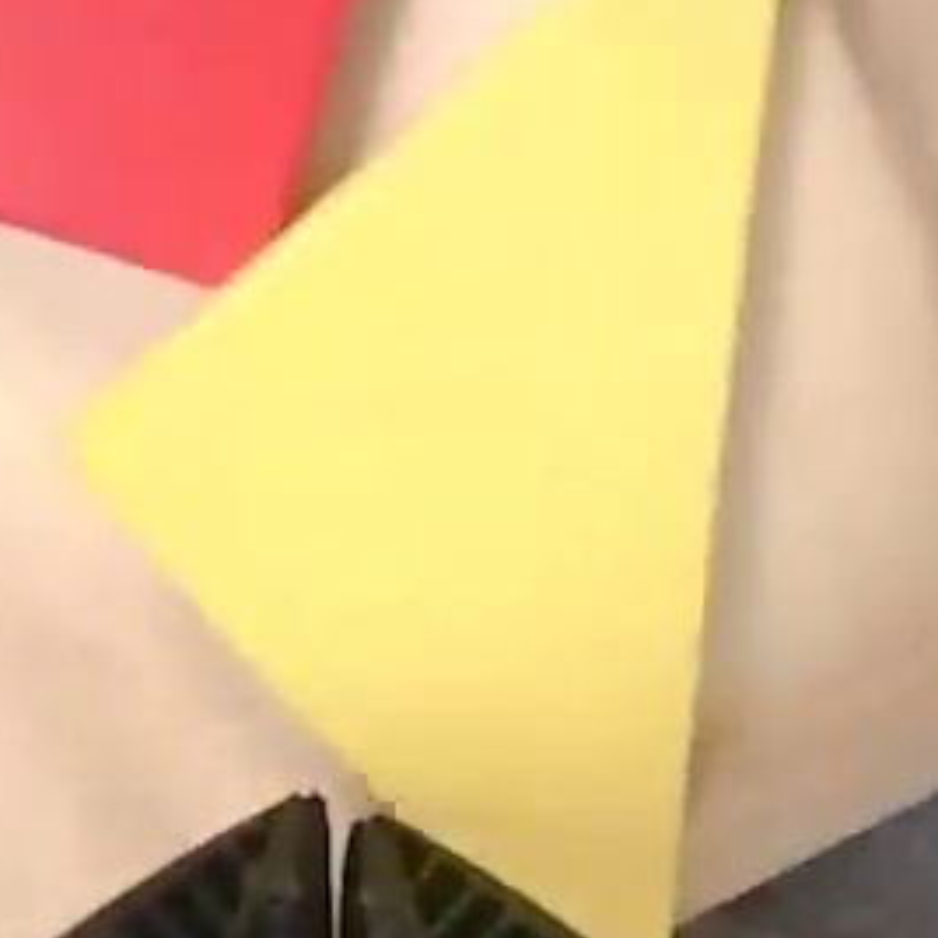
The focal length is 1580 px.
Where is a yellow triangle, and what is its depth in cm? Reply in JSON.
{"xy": [418, 456], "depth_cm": 13.2}
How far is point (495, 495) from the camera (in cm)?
13.3
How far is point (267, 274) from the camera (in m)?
0.127
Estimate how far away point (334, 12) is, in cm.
12.3
